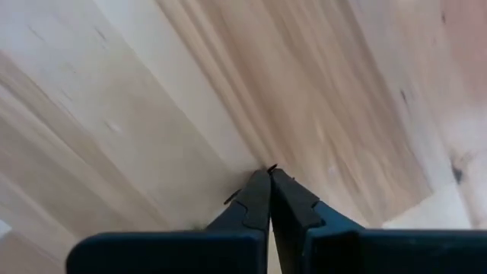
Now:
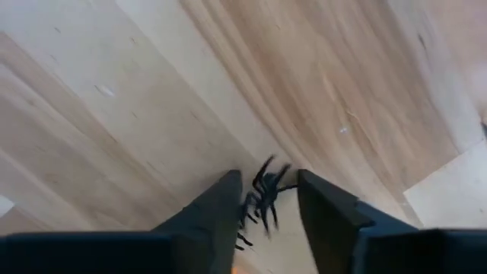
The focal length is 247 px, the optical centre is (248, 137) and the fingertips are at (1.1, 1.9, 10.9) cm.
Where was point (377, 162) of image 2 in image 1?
[360, 198]
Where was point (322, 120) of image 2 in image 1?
[311, 159]
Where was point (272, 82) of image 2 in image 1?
[269, 126]
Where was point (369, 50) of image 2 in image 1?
[358, 102]
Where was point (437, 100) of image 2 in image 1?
[415, 147]
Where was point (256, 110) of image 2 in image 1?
[253, 148]
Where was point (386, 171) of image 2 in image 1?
[367, 206]
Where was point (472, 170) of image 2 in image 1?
[442, 207]
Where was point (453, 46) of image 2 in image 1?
[432, 101]
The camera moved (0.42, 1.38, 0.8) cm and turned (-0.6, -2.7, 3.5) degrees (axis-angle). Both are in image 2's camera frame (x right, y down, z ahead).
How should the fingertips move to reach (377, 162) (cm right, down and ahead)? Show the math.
Same point in image 1: (360, 198)
Lens distortion: small
Corrected for the turn = (360, 198) rotated by (0.6, 2.7, -3.5) degrees = (378, 189)
Shift in y = 189 - 162 = 27 px
Pixels from centre = 189 - 137 = 52 px
Depth = (focal length * move down - pixels from centre * move ahead) / shift = (247 * 1.38 - 52 * 0.8) / 27 = (340.86 - 41.6) / 27 = 299.26 / 27 = 11.1 cm
Right of the camera = (x - centre x) * depth / focal length = (377 - 248) * 11.1 / 247 = 5.8 cm
Down from the camera = (y - centre y) * depth / focal length = (162 - 137) * 11.1 / 247 = 1.1 cm
Offset = (right, down, depth) - fingertips = (5.8, 1.1, 11.1) - (1.1, 1.9, 10.9) = (4.7, -0.8, 0.2) cm
Is that point where the fingertips would close? maybe
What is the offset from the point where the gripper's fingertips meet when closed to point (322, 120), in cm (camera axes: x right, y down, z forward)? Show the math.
Same point in image 1: (311, 159)
Lens distortion: small
Corrected for the turn = (311, 159) rotated by (0.6, 2.7, -3.5) degrees = (325, 152)
Shift in y = 152 - 120 = 32 px
Pixels from centre = 152 - 137 = 15 px
Depth = (focal length * move down - pixels from centre * move ahead) / shift = (247 * 1.38 - 15 * 0.8) / 32 = (340.86 - 12) / 32 = 328.86 / 32 = 10.3 cm
Right of the camera = (x - centre x) * depth / focal length = (322 - 248) * 10.3 / 247 = 3.1 cm
Down from the camera = (y - centre y) * depth / focal length = (120 - 137) * 10.3 / 247 = -0.7 cm
Offset = (right, down, depth) - fingertips = (3.1, -0.7, 10.3) - (1.1, 1.9, 10.9) = (2.0, -2.6, -0.6) cm
Is that point where the fingertips would close? no
